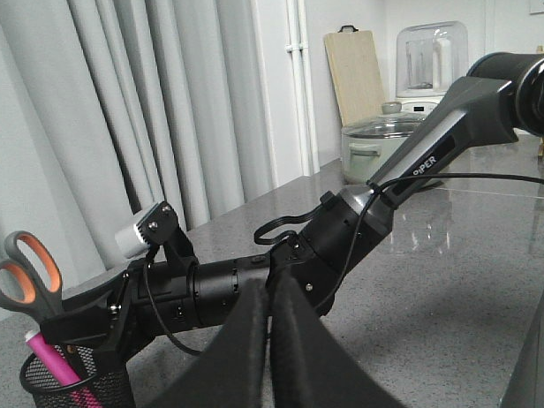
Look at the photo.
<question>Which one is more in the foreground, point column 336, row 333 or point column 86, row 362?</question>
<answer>point column 86, row 362</answer>
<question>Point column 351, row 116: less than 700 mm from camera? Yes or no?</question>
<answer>no</answer>
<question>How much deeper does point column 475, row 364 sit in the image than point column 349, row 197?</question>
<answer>90 mm</answer>
